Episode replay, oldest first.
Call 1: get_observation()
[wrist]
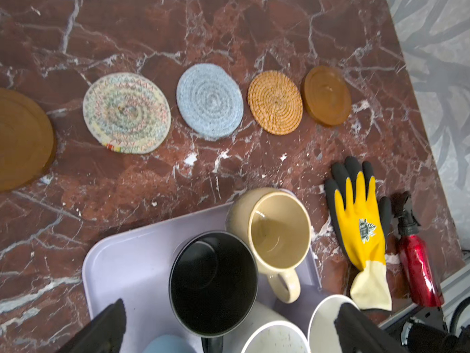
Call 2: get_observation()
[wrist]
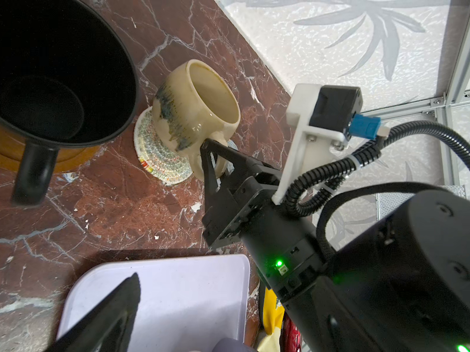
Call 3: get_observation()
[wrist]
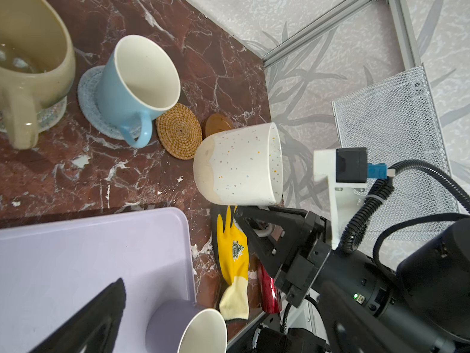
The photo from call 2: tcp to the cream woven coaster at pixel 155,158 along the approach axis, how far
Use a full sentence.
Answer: Measured along the approach axis, the fingertips are short of the cream woven coaster at pixel 155,158 by 0.192m.
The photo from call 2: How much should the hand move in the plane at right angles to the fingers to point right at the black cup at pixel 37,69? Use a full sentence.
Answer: You point straight at the black cup at pixel 37,69 after moving 0.165m left and 0.087m up.
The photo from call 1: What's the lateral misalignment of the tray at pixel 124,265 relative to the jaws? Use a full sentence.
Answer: The lateral offset of the tray at pixel 124,265 from the gripper fingertips is 0.127m left.
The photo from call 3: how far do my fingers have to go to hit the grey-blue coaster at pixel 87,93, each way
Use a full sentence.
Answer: For the jaws to reach the grey-blue coaster at pixel 87,93, they need to travel 0.183m left, 0.062m up and 0.243m forward.
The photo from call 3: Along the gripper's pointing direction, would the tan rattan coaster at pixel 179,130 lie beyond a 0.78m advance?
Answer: No
